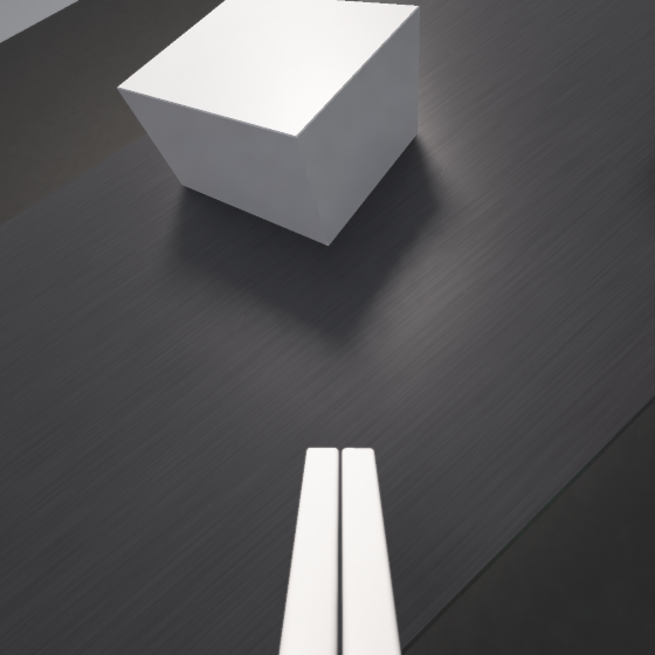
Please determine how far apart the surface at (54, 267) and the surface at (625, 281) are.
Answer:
45.4 centimetres
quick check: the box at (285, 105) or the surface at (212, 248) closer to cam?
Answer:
The box at (285, 105)
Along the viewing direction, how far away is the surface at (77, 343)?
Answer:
29.0 centimetres
